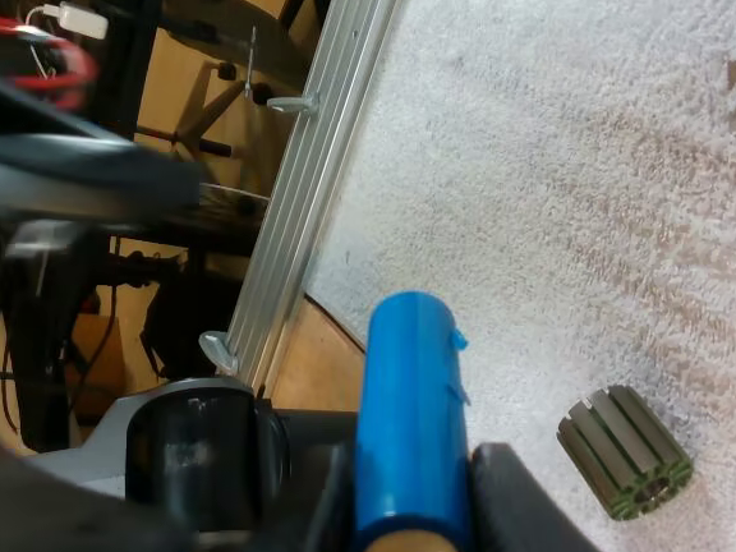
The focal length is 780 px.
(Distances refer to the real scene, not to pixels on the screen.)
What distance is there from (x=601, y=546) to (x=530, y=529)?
302 millimetres

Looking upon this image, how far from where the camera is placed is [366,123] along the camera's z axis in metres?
0.583

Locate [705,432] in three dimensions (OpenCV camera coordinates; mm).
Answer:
(138, 64, 320)

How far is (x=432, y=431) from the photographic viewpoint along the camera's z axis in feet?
0.351

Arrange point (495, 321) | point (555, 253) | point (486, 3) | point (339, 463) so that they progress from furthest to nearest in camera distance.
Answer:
point (486, 3), point (495, 321), point (555, 253), point (339, 463)

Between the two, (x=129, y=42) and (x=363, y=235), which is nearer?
(x=363, y=235)

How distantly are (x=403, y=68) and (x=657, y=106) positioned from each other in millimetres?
229

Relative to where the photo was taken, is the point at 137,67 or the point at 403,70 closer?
the point at 403,70

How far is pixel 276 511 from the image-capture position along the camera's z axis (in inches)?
3.53

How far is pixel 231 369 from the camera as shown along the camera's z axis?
2.219 ft

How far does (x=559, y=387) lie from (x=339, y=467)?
12.14 inches

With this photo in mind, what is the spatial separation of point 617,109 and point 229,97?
2493mm

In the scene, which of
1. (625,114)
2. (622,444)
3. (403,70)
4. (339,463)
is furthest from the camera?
(403,70)

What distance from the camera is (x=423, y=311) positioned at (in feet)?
0.455

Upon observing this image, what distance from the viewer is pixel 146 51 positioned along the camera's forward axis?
3.693 feet

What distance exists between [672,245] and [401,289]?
0.678ft

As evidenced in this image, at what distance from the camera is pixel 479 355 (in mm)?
442

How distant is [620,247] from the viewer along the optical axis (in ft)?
1.211

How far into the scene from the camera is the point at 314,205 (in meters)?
0.610

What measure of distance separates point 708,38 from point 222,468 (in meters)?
0.320

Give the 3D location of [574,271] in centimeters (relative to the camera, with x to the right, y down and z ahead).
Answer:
(10.4, -0.2, 39.1)

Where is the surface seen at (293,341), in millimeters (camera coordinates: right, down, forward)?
(-62, 54, 640)

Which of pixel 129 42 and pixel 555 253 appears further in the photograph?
pixel 129 42
